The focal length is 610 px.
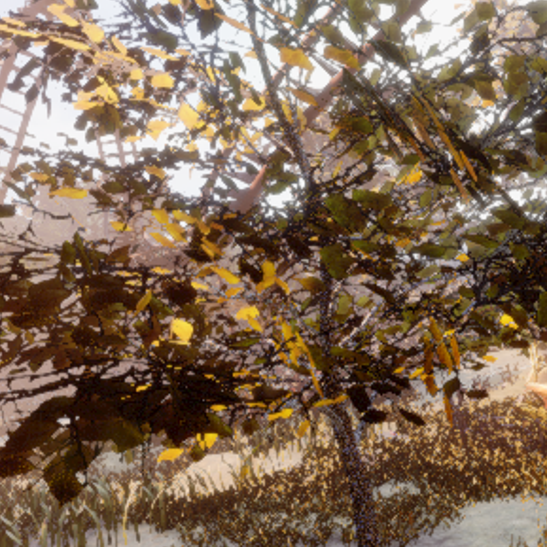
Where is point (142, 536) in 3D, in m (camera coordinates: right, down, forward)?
(-2.44, 5.06, 11.41)

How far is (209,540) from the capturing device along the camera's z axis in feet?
34.0

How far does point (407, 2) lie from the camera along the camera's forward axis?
14.8 ft

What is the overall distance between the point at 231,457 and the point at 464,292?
62.9 feet

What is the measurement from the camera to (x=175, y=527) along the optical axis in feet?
36.9

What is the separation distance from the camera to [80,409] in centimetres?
294

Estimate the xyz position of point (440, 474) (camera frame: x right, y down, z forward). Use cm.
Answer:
(371, 447, 1257)

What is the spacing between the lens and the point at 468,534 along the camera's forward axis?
797 centimetres

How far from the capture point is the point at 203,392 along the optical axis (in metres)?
3.25

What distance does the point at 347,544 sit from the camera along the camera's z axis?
8.74 meters

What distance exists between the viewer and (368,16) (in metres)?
4.56

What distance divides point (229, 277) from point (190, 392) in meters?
0.74

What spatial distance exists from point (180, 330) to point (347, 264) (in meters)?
1.61

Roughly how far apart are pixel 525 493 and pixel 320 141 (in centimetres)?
5517

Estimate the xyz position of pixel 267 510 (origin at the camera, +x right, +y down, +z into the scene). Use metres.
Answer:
(-0.08, 4.70, 11.53)

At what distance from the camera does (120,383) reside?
325 centimetres
